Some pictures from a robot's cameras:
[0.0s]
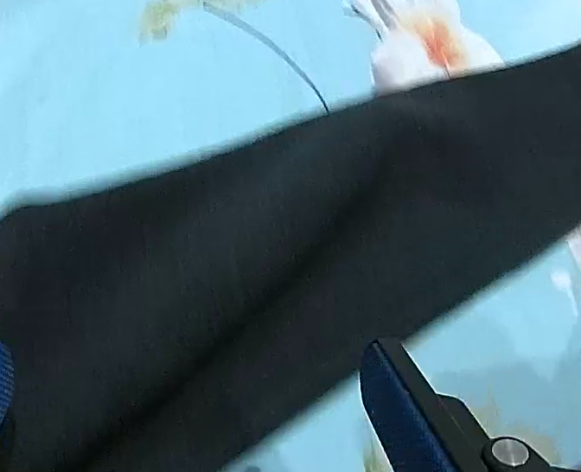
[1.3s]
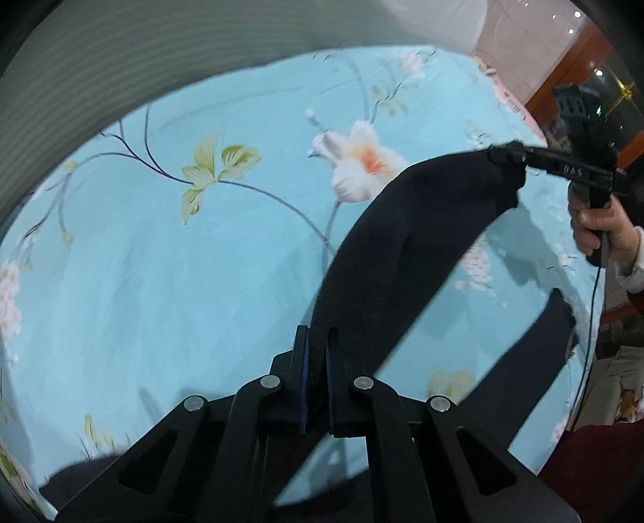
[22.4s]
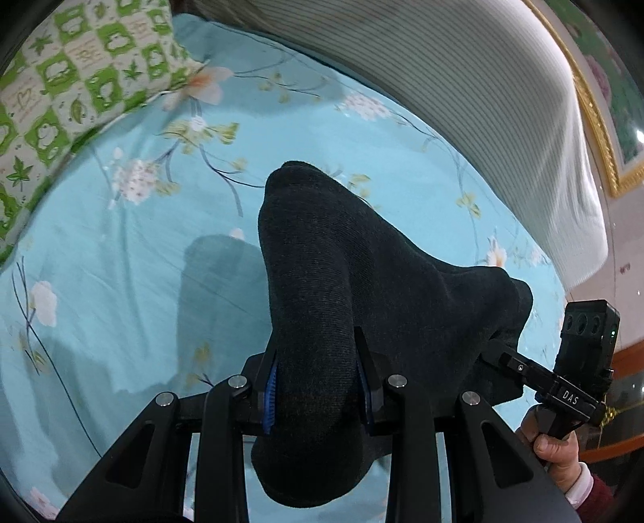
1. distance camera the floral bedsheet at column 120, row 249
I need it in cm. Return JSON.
{"result_cm": 14.7}
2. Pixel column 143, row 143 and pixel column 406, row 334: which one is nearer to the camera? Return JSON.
{"result": "pixel column 406, row 334"}
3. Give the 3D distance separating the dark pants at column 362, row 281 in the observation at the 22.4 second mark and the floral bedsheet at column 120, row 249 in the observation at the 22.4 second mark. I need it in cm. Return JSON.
{"result_cm": 17.7}
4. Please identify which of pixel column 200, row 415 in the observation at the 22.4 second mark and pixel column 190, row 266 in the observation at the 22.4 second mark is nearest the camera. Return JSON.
{"result": "pixel column 200, row 415 in the observation at the 22.4 second mark"}
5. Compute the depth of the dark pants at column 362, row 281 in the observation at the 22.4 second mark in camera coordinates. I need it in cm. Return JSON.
{"result_cm": 11.5}
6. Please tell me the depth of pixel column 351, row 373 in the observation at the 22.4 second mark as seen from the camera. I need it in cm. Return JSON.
{"result_cm": 9.1}
